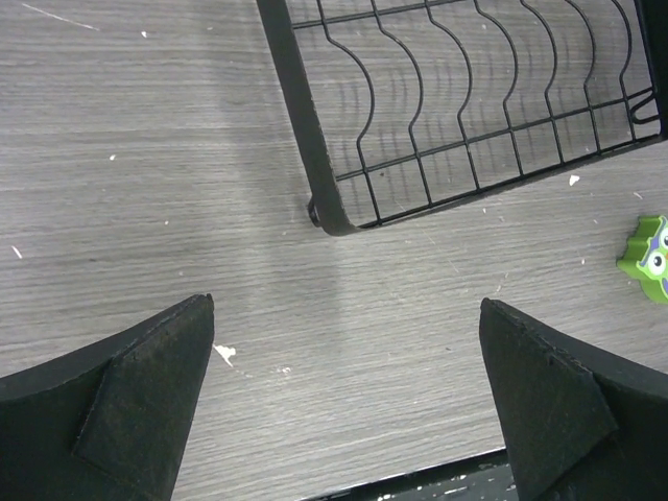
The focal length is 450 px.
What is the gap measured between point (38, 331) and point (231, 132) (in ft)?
0.50

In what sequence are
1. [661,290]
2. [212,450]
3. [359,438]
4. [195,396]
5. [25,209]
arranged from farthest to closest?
[661,290] > [359,438] > [212,450] > [25,209] > [195,396]

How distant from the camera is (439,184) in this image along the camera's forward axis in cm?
30.5

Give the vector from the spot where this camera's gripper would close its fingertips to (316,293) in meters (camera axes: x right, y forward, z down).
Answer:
(-0.014, 0.134, 0.008)

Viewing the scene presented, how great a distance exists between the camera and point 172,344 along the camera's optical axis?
117 mm

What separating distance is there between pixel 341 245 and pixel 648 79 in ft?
0.96

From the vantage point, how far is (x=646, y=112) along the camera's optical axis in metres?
0.35

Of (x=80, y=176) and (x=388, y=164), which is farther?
(x=388, y=164)

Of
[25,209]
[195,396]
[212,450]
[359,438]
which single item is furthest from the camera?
[359,438]

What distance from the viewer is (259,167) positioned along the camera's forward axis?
0.901 feet

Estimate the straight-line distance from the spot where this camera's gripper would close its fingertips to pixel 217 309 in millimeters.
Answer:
140

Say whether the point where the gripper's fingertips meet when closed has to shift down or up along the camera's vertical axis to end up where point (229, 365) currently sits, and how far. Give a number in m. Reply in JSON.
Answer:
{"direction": "down", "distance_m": 0.050}

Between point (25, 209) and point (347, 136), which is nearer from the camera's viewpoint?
point (25, 209)

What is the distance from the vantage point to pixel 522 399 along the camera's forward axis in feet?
0.36

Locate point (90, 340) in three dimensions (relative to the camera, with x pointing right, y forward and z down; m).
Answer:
(-0.134, 0.251, 0.050)

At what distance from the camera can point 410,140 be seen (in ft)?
0.98

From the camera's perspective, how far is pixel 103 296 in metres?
0.25

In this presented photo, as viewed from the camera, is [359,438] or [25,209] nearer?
[25,209]

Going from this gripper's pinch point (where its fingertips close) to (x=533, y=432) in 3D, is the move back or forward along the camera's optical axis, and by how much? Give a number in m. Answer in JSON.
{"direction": "back", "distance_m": 0.047}

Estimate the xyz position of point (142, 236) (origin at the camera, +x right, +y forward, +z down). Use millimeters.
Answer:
(-108, 258, -8)

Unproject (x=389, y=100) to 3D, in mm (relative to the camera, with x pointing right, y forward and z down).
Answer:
(37, 295, -98)

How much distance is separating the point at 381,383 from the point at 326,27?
0.755 feet

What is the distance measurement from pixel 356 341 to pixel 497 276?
0.371 ft

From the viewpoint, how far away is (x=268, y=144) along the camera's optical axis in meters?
0.28

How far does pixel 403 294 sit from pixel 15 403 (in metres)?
0.25

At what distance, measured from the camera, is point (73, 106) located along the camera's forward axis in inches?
9.81

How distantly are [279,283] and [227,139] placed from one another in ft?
0.30
